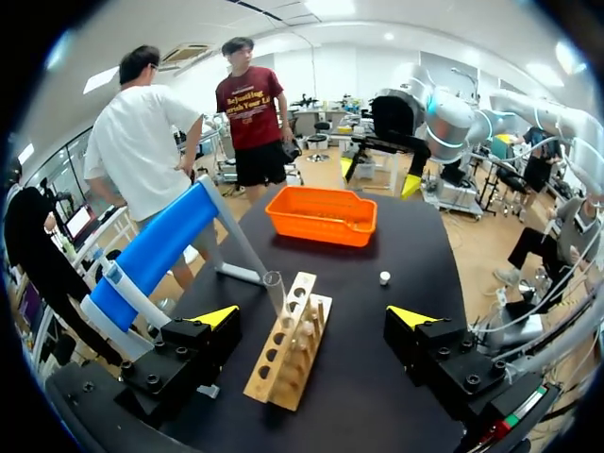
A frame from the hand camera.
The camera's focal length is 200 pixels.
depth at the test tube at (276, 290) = 0.23 metres.
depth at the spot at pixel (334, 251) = 0.53 metres.
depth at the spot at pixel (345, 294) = 0.43 metres.
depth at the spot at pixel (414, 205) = 0.67 metres.
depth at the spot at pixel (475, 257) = 1.38 metres.
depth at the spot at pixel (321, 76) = 3.79 metres.
